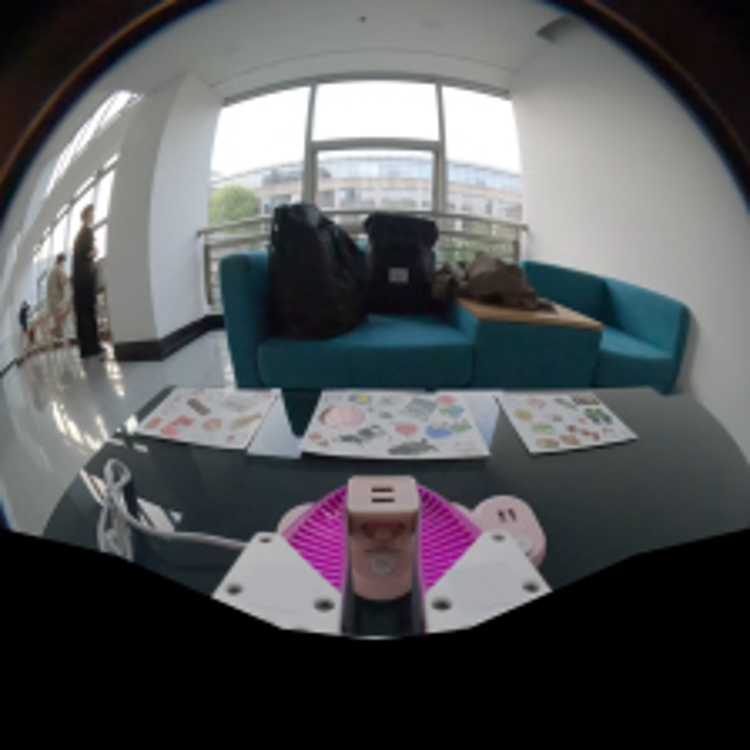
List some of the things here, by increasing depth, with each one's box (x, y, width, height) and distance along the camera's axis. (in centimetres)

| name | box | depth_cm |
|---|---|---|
| pink power strip | [278, 485, 268, 114] | 10.4 |
| white sticker sheet | [496, 392, 140, 63] | 35.3 |
| white sticker sheet | [301, 392, 188, 67] | 36.7 |
| white sticker sheet | [137, 388, 141, 61] | 36.9 |
| black backpack | [268, 204, 100, 134] | 72.0 |
| teal sofa | [221, 251, 382, 141] | 74.9 |
| brown bag | [432, 251, 120, 60] | 78.3 |
| black backpack | [362, 211, 77, 100] | 105.8 |

